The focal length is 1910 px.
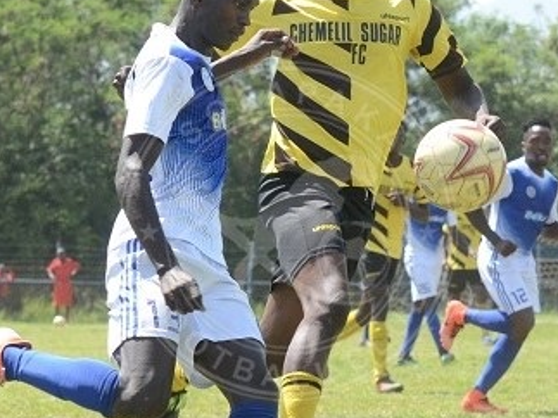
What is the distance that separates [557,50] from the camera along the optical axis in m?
54.2

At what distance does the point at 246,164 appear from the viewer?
4621 centimetres

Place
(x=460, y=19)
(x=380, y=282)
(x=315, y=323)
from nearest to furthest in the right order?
(x=315, y=323), (x=380, y=282), (x=460, y=19)

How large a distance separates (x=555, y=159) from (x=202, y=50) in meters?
46.4

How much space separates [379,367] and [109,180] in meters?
31.6

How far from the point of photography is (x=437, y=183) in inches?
321

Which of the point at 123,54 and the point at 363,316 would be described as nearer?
the point at 363,316

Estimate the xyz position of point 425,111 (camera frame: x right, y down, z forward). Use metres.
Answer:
(3.81, -2.53, 49.57)

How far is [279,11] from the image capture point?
8.17 meters

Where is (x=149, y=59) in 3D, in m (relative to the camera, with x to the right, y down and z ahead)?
(-0.43, -0.50, 6.35)

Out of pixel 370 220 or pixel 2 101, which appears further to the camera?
pixel 2 101

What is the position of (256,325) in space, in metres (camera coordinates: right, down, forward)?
(-0.08, 0.40, 6.60)

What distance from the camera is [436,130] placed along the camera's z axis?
8.34 metres

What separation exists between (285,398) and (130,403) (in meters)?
1.43

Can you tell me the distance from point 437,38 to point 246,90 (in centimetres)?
3964

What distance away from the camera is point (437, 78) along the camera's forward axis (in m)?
8.71

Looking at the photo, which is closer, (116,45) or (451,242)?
(451,242)

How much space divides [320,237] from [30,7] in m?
42.0

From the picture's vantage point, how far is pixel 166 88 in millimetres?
6277

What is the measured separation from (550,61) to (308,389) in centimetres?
4690

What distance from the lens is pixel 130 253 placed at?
6.39 meters

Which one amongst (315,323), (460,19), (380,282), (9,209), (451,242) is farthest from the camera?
(460,19)

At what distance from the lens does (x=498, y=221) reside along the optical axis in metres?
15.0
